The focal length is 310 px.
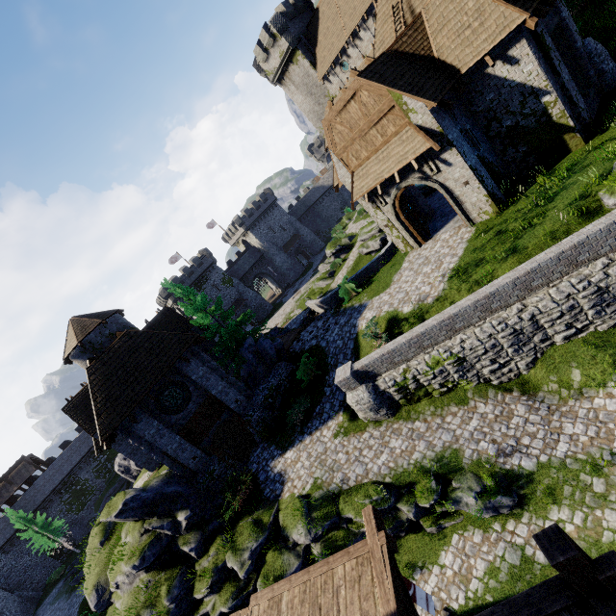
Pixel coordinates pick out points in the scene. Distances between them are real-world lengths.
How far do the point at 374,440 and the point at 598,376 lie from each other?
878 centimetres

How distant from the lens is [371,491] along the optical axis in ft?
40.5

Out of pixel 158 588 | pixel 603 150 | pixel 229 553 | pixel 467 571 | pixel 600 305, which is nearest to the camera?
pixel 467 571

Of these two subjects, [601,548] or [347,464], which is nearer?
[601,548]

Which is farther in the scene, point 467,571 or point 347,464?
point 347,464

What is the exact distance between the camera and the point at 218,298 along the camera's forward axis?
2216 cm

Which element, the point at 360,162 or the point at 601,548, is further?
the point at 360,162

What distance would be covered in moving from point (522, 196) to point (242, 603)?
74.8 feet

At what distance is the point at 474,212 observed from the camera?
15.5 metres

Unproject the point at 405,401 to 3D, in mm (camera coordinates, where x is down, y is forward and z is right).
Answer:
(4392, 14414, 4572)

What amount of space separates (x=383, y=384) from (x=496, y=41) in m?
14.9

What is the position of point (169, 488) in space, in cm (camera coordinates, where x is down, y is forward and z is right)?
(987, 1684, -755)

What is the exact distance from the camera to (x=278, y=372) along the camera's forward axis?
2073 centimetres

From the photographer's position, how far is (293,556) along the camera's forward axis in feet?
42.7

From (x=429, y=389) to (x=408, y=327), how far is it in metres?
2.95

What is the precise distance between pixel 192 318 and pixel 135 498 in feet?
143

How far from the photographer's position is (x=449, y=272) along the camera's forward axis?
14516 millimetres

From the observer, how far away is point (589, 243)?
10203mm

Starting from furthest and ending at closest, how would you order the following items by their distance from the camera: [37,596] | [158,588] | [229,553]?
[37,596]
[158,588]
[229,553]

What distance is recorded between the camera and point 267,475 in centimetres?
1686

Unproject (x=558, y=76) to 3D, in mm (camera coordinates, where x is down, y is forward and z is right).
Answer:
(-9670, 12867, 10475)

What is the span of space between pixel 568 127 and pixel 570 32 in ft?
16.7

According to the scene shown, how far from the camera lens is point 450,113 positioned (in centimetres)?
1425
